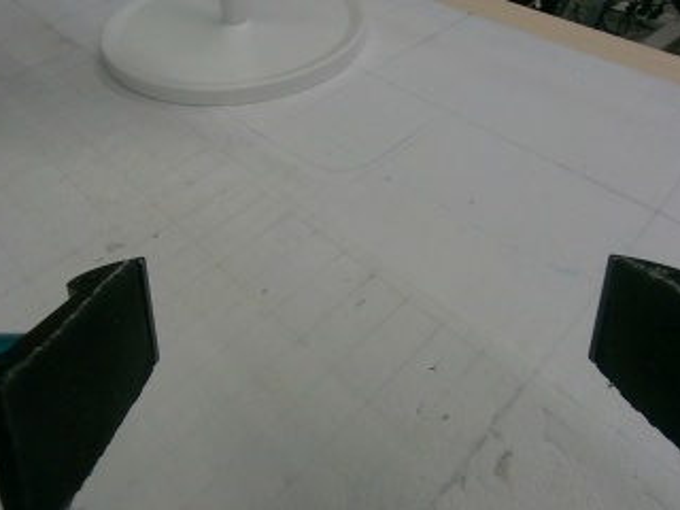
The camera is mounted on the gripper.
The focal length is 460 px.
How long would a straight line from pixel column 179, row 251 to pixel column 470, row 470 be in cm?
16.0 cm
How much distance separates the camera from pixel column 179, row 251 in cm?
22.7 cm
Work out how far pixel column 207, row 466 is from the camera's viewpoint. Give it in cm.
16.3 cm
Camera-wise, pixel column 52, row 379 or pixel column 470, row 470, which is closer?
pixel column 52, row 379
Which has the larger depth value, pixel column 317, row 294 or pixel column 455, row 436?
pixel column 317, row 294
What's the distance from my viewpoint to pixel column 619, row 428 in cm?
17.2 cm
How much is the distance from pixel column 619, row 428 to pixel column 455, row 436 in cm?
6.0 cm
